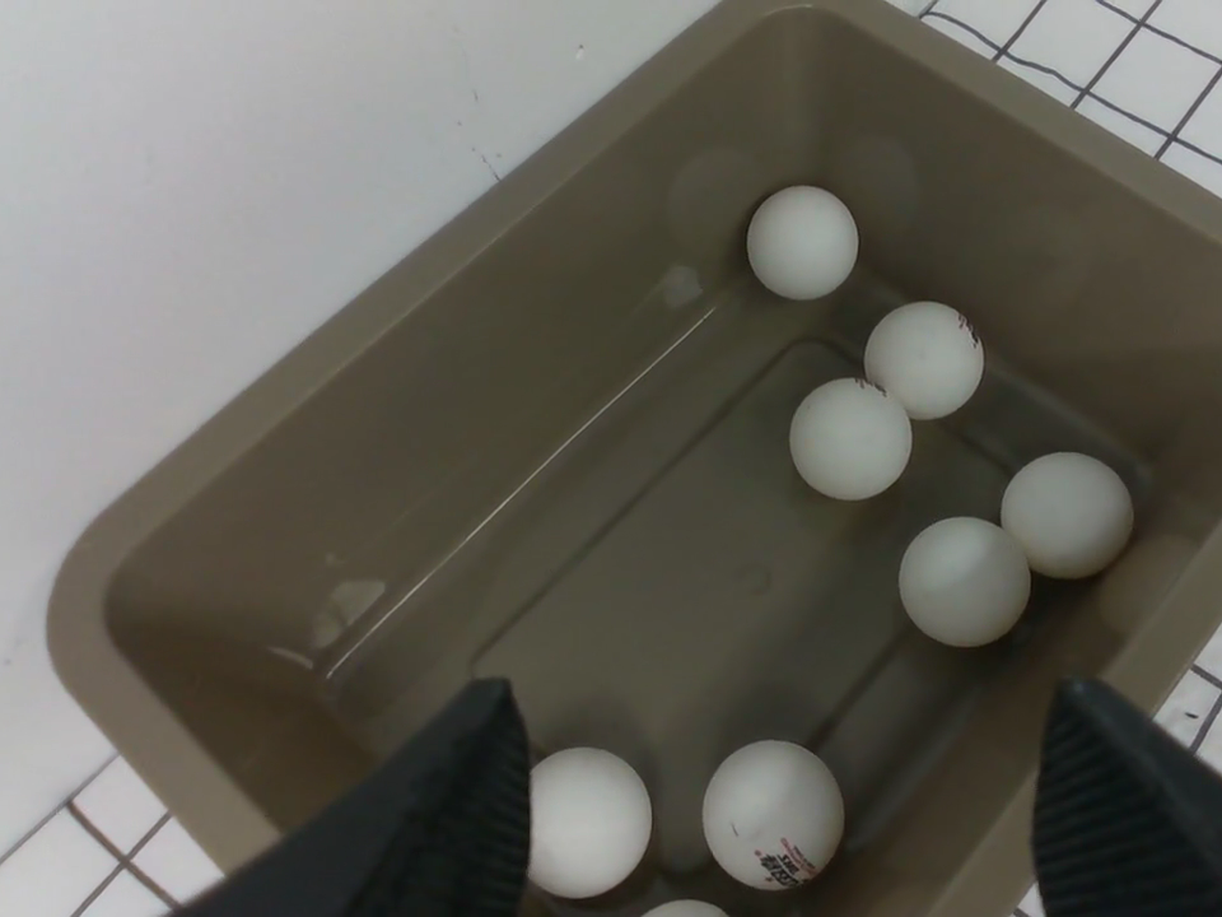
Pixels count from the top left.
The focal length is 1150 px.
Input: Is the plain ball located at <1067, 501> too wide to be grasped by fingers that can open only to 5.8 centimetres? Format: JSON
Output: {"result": false}
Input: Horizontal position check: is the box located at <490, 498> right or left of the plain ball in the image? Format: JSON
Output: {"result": "left"}
